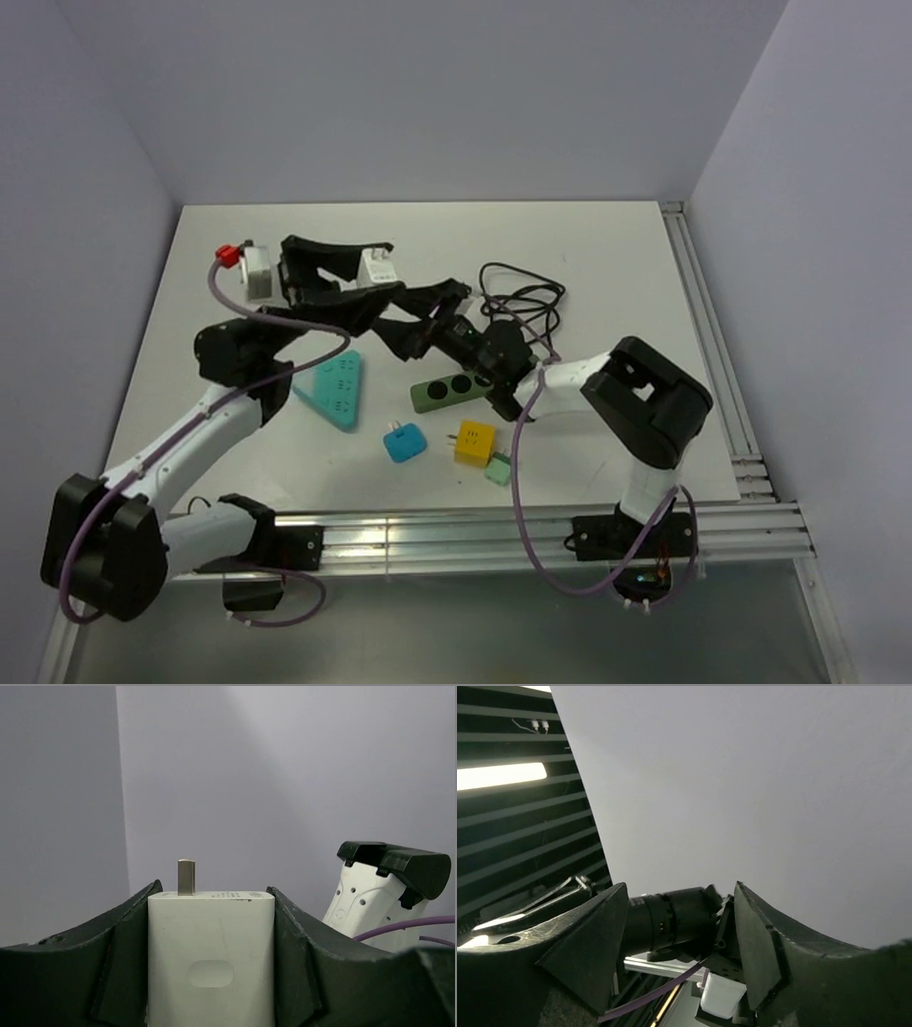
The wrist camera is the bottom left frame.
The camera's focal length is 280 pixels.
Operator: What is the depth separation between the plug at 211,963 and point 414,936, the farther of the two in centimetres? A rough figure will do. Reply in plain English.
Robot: Around 29 centimeters, I think.
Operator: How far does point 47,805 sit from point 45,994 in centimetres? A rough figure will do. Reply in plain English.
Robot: 68 centimeters
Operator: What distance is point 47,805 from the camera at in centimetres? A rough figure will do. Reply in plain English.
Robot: 61 centimeters from the camera.
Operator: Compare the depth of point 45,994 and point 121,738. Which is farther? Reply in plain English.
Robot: It would be point 121,738.
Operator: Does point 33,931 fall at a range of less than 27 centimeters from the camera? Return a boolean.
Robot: false
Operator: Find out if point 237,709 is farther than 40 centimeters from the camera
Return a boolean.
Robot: true
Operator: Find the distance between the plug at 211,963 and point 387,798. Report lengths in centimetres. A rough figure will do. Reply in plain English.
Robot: The distance is about 73 centimeters.
